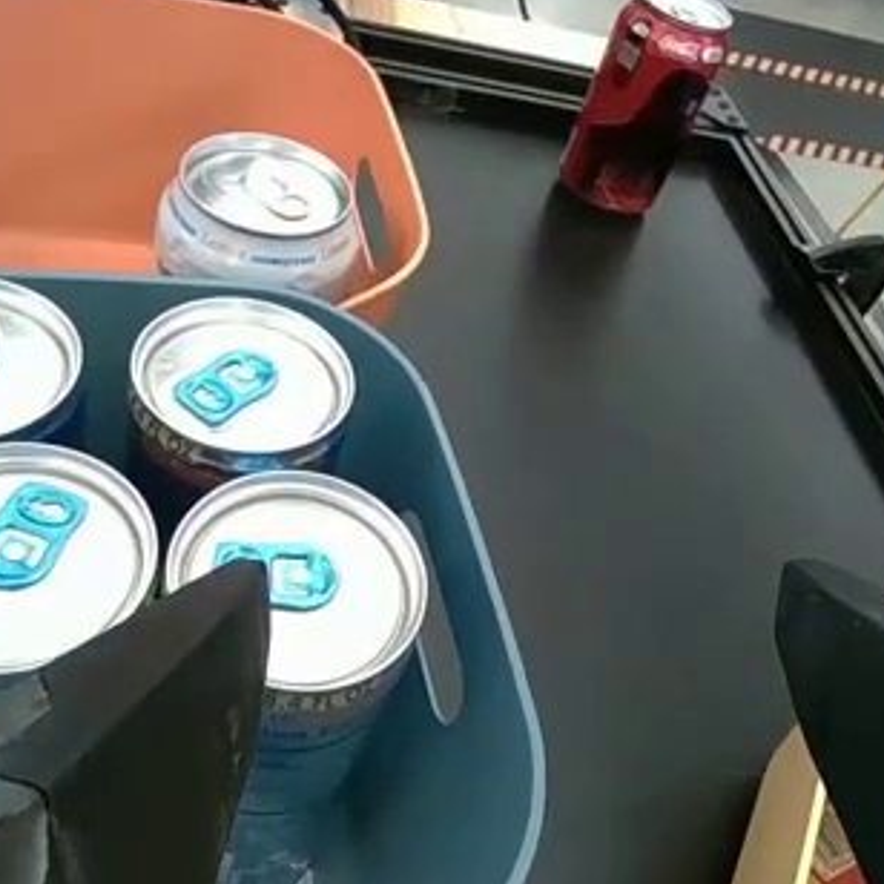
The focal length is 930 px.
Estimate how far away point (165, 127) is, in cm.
41.2
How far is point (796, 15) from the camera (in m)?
3.361
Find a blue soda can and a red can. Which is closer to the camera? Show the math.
Blue soda can: pixel (291, 520), depth ≈ 19.4 cm
Red can: pixel (667, 47), depth ≈ 48.8 cm
Compare the depths: 19.4 < 48.8
Closer to the camera: blue soda can
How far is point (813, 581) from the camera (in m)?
0.098
